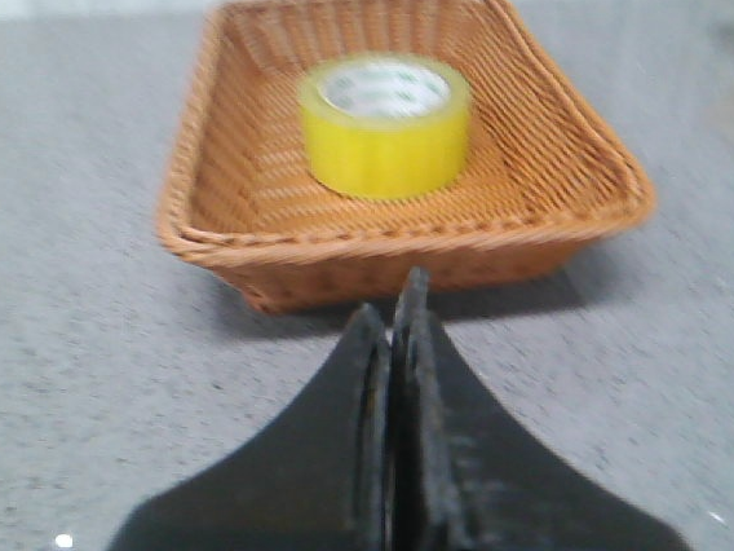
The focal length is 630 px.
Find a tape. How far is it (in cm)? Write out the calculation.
Position in the image: (412, 146)
Endpoints: (303, 126), (467, 126)
Size in pixels = 467 - 303 = 164 px
True size ≈ 10.2 cm
Distance from the camera = focal length · true size / size in pixels = 630 · 10.2 / 164 = 39.2 cm
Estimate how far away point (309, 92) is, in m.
0.40
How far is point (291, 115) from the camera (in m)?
0.50
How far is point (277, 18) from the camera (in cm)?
54.1
